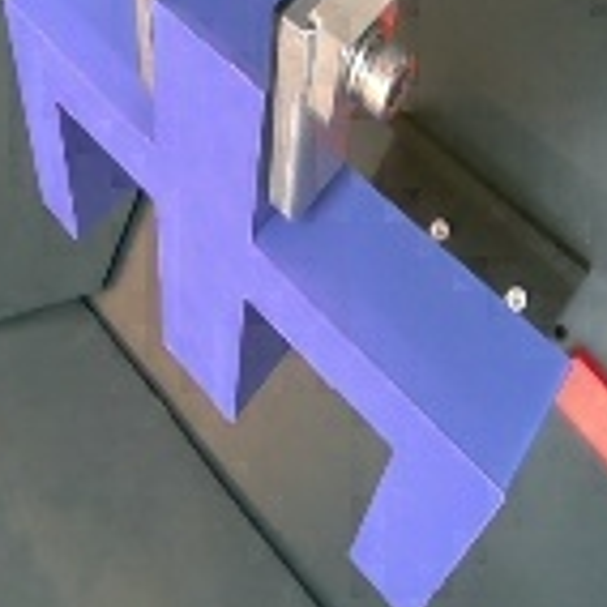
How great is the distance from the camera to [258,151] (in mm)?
130

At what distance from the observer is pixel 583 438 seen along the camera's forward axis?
39.2 centimetres

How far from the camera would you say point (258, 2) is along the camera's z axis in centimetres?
13.2

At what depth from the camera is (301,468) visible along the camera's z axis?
46.3cm

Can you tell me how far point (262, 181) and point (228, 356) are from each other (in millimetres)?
53

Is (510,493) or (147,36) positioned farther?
(510,493)

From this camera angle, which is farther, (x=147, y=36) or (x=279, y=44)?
(x=147, y=36)

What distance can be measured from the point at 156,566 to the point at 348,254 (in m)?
0.355

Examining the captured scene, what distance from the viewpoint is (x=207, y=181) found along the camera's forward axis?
14.7cm

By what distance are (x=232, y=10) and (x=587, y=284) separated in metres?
0.304

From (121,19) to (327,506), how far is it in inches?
13.02

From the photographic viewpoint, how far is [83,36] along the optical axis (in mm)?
171

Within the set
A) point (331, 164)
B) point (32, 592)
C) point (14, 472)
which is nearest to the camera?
point (331, 164)

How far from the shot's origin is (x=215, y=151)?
0.140m

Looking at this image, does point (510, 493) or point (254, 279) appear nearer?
point (254, 279)

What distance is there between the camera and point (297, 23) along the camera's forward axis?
0.107 metres

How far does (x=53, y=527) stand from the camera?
457 millimetres

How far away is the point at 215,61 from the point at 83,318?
1.407 ft

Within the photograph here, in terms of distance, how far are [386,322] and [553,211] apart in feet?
0.893

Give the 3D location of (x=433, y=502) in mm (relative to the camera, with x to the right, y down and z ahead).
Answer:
(27, 32, 150)

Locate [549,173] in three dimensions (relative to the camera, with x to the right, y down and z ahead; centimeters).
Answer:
(13.3, -5.4, 38.6)

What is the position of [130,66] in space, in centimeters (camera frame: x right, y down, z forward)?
(-4.5, -4.7, 16.8)

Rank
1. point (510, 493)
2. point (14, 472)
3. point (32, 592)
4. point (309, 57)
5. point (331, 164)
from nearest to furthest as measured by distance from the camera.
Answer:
point (309, 57) < point (331, 164) < point (510, 493) < point (32, 592) < point (14, 472)
